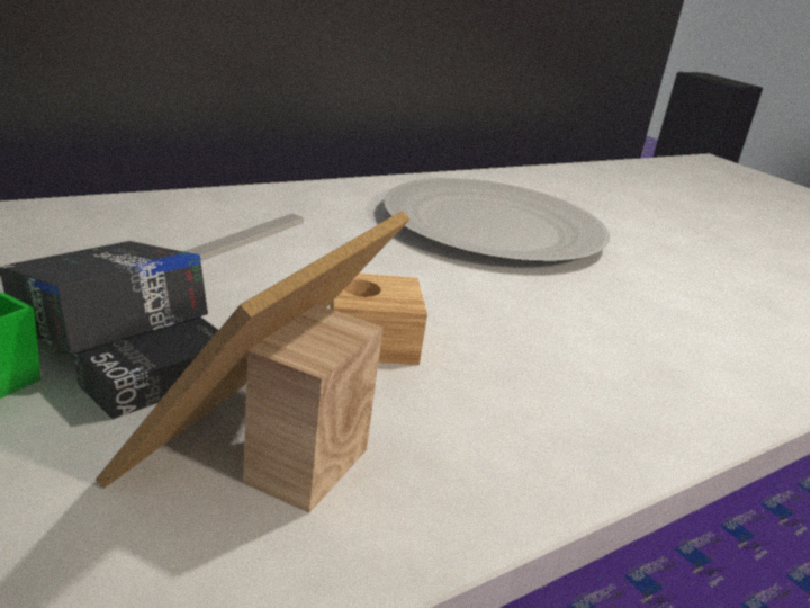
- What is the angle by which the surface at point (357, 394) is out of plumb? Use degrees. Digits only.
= 0
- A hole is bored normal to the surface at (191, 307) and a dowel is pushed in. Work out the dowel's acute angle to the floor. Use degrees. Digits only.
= 15
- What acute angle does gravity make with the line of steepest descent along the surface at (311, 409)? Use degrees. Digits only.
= 0
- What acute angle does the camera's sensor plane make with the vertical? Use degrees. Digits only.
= 26
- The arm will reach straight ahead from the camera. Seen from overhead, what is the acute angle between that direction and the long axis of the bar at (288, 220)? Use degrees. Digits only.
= 28
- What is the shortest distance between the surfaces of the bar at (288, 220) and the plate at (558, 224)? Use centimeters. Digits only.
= 8.8
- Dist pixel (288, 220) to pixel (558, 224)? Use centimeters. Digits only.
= 30.8
